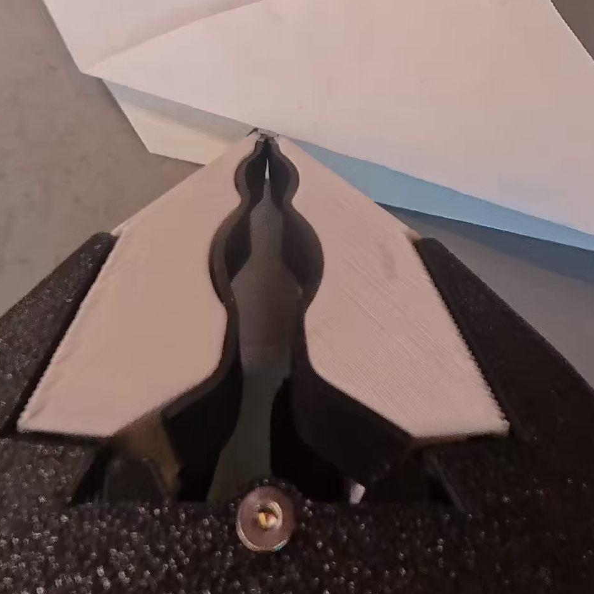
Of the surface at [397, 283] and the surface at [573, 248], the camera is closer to the surface at [397, 283].
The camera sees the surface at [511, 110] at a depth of 17.5 centimetres.
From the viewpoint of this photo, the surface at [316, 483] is 15.1 centimetres away.
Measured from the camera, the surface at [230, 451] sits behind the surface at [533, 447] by 7.6 centimetres.
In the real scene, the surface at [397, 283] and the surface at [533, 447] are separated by 3.1 centimetres, point to point.
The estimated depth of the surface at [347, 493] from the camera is 15.3 centimetres.
